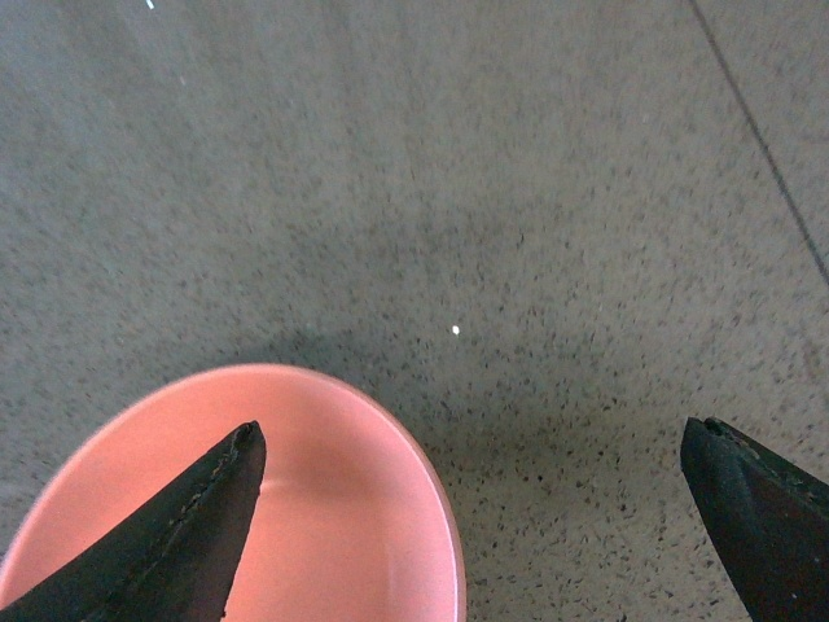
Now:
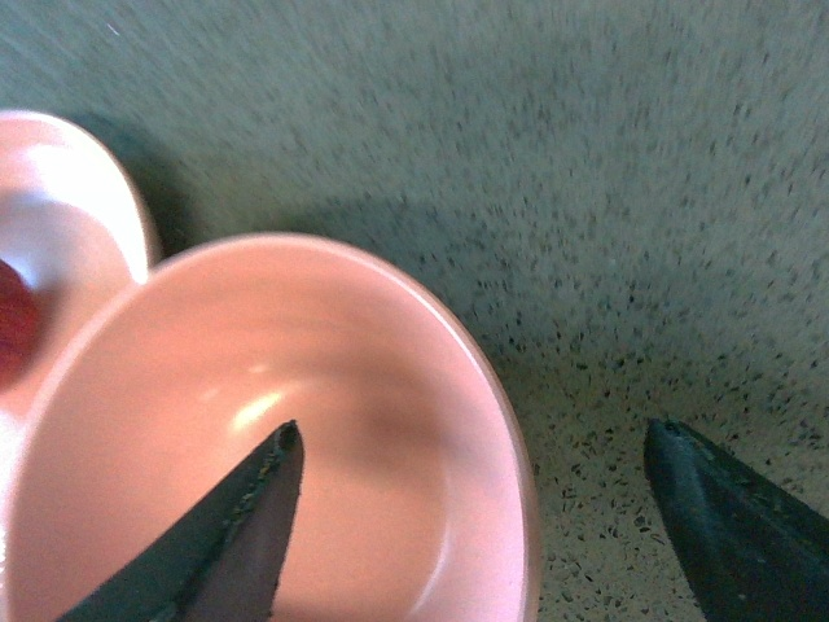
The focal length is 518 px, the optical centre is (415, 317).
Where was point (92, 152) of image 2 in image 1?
out of view
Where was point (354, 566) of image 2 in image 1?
out of view
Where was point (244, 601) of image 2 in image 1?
on the gripper
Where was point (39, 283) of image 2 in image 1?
out of view
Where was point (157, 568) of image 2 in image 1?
on the gripper
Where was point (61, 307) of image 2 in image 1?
out of view
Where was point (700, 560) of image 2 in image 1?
on the gripper
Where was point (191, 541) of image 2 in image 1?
on the gripper
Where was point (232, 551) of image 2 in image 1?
on the gripper
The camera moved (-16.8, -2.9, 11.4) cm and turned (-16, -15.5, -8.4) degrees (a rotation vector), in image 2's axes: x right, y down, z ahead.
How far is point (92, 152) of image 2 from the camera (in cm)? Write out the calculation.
Same point in image 1: out of view, so can't triangulate
Depth by eye: about 20.9 cm
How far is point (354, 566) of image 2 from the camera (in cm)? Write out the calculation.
Same point in image 1: out of view, so can't triangulate
Depth by eye: about 16.7 cm
